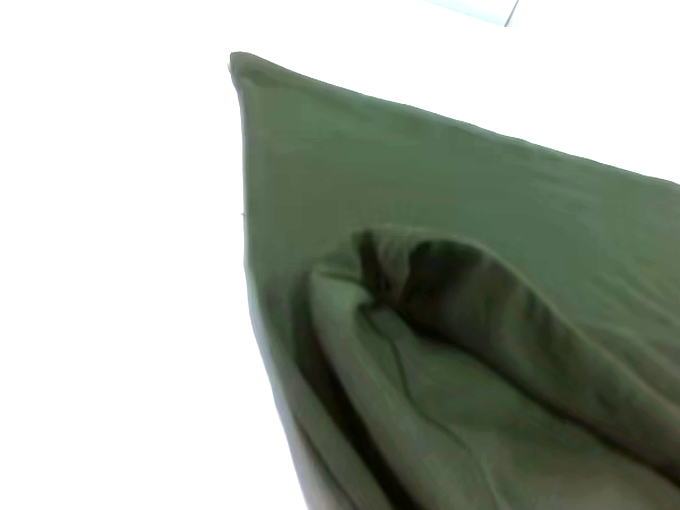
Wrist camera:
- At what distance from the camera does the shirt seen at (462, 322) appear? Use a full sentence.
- The estimated depth of the shirt seen at (462, 322) from the camera is 0.266 m.
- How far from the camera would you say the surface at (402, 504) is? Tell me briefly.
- The surface at (402, 504) is at a depth of 0.216 m.
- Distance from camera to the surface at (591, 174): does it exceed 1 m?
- No.
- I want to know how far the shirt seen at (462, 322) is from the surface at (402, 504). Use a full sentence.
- Taking depth into account, the shirt seen at (462, 322) and the surface at (402, 504) are 0.077 m apart.
